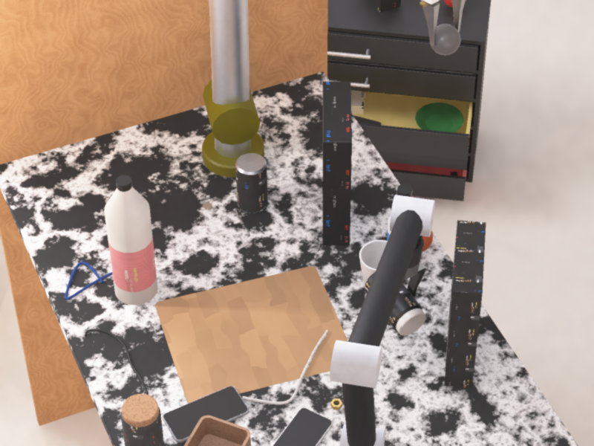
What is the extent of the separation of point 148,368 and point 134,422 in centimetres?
26.8

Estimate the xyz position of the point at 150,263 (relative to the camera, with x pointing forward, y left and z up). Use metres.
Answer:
(3.295, 0.293, -0.081)

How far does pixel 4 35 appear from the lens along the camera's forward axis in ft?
11.204

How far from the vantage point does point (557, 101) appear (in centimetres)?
518.1

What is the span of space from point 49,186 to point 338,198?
2.191 feet

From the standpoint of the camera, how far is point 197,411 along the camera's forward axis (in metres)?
3.151

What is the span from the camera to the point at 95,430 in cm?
429.4

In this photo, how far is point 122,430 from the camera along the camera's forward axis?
3.031m

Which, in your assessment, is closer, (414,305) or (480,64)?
(414,305)

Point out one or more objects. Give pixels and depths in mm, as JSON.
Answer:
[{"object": "bottle", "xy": [131, 244], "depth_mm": 3225}]

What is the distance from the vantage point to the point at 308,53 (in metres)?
3.801

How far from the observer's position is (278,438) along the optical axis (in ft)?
10.192

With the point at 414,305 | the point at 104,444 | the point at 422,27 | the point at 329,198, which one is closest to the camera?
the point at 414,305

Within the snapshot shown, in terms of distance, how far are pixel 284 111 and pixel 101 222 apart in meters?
0.524

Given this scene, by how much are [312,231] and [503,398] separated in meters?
0.578

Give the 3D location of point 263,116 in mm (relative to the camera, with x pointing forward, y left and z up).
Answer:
(3751, 75, 243)

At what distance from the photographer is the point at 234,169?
11.776ft
